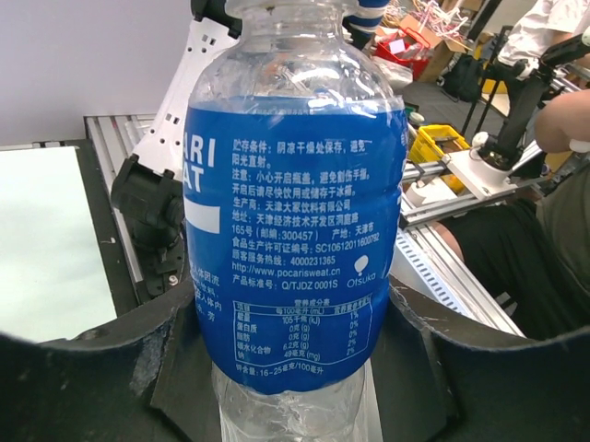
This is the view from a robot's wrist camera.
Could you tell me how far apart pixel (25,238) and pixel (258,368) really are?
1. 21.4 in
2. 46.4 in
1
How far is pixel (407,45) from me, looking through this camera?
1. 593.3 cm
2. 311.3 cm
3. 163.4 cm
2
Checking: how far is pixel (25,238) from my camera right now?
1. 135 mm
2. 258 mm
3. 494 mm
3
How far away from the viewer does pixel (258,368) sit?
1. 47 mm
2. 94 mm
2
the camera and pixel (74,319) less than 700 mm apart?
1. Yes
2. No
1
